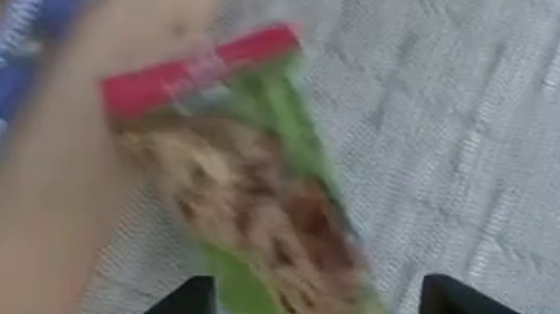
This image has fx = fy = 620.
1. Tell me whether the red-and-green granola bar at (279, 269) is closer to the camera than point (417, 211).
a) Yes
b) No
a) Yes
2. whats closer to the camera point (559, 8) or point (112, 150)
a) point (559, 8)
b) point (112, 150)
b) point (112, 150)
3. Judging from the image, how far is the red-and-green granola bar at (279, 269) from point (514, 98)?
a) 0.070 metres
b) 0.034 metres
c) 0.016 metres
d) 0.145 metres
a) 0.070 metres
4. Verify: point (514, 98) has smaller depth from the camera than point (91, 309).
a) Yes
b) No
b) No
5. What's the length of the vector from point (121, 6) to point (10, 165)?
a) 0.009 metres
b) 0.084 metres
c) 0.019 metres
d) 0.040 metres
d) 0.040 metres
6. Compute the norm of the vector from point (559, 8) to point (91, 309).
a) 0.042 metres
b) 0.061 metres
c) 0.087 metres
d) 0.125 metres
d) 0.125 metres
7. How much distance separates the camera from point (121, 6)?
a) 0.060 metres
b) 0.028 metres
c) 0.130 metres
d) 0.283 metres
c) 0.130 metres
